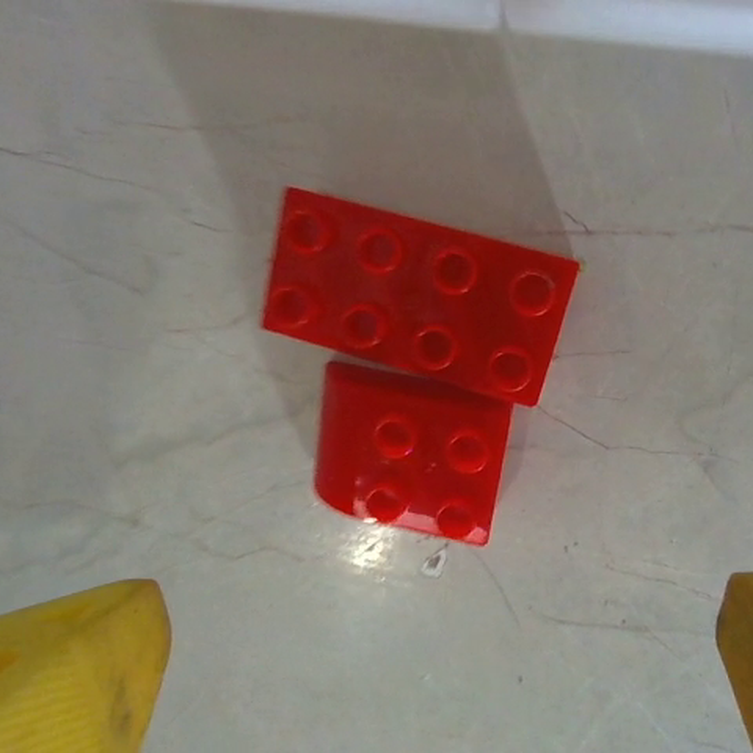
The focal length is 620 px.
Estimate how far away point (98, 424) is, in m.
0.173
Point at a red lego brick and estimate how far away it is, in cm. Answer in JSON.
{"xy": [455, 306], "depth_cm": 12.6}
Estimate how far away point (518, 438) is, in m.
0.152
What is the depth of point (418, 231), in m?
0.125
